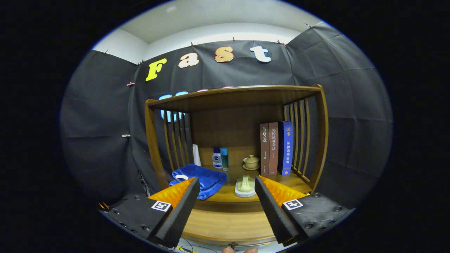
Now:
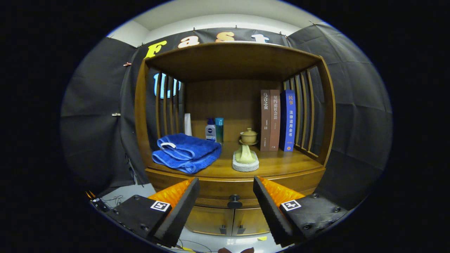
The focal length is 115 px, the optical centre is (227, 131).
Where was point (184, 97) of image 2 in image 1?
[190, 126]
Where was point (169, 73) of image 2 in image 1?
[174, 109]
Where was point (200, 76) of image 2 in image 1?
[203, 108]
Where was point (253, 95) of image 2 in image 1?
[254, 123]
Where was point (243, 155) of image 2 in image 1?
[242, 185]
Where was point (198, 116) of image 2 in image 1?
[205, 143]
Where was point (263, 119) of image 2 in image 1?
[262, 150]
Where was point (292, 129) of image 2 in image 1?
[289, 157]
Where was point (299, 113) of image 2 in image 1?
[296, 139]
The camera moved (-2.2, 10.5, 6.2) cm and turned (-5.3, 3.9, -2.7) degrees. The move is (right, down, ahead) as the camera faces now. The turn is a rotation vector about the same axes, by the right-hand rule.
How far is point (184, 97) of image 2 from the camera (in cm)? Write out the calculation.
In image 1: (190, 126)
Lens distortion: too large to triangulate
Estimated depth ≈ 55.4 cm
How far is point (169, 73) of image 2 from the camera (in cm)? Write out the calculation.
In image 1: (174, 109)
Lens distortion: too large to triangulate
Estimated depth ≈ 37.4 cm
